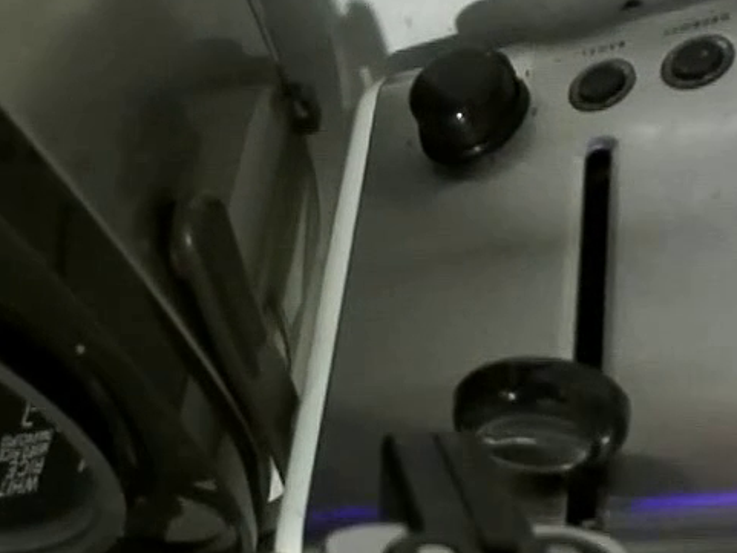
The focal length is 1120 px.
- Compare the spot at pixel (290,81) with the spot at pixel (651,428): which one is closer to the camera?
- the spot at pixel (651,428)
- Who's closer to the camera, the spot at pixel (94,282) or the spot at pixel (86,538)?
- the spot at pixel (94,282)
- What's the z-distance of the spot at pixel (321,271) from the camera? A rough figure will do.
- approx. 31 cm
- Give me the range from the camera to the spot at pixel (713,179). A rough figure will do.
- approx. 26 cm
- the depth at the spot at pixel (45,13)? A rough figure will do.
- approx. 20 cm
